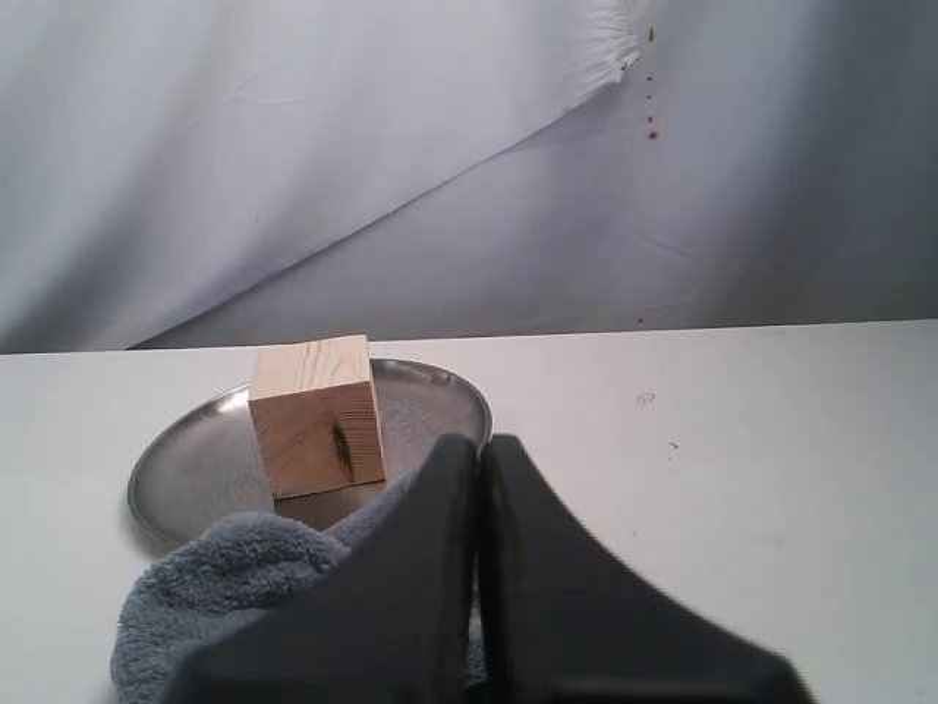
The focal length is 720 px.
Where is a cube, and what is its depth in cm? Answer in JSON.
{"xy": [315, 415], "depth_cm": 48.4}
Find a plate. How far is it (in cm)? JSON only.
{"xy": [183, 462], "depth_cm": 55.5}
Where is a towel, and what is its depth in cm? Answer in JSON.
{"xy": [222, 588], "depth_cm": 28.0}
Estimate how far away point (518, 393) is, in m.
0.61
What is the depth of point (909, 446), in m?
0.49
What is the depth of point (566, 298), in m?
0.87
